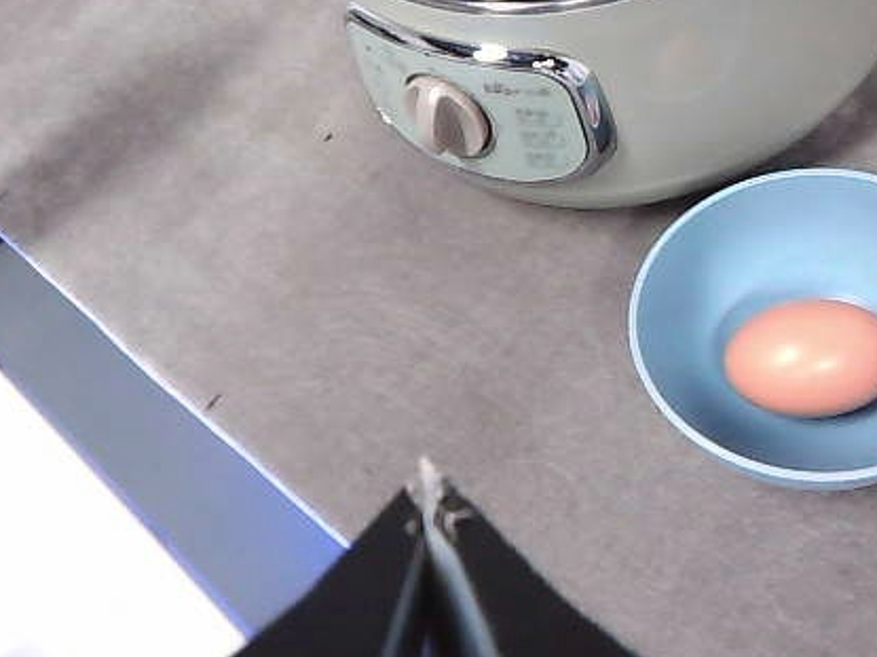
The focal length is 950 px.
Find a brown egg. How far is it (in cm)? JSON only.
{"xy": [814, 355], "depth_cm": 33.8}
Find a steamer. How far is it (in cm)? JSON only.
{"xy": [626, 32], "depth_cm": 32.2}
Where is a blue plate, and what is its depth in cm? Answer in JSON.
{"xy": [679, 370], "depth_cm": 35.9}
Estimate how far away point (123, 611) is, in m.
0.416
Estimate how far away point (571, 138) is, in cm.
36.0
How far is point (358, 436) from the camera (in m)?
0.418
